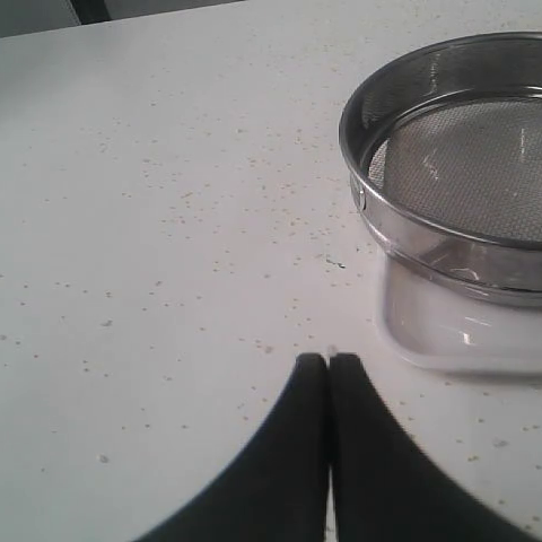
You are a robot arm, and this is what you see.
Query: If the gripper moves 10 cm in the direction it points, is it still short of the sieve, or not?
Result: yep
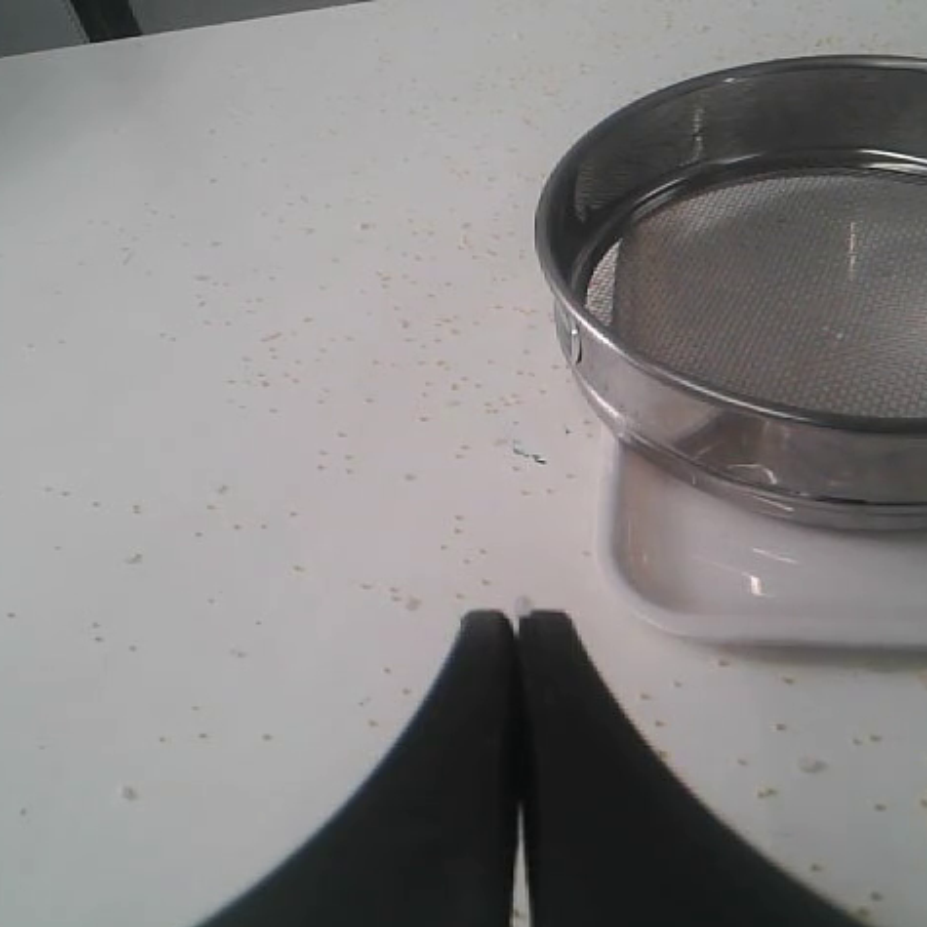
Query: If the gripper moves 45 cm in the direction it points, is it still short of the sieve, or not?
Result: nope
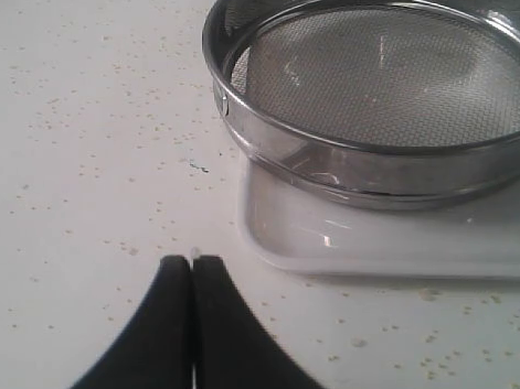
Query: If the gripper moves 20 cm in the direction it points, is it still short of the white tray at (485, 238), or not?
Result: nope
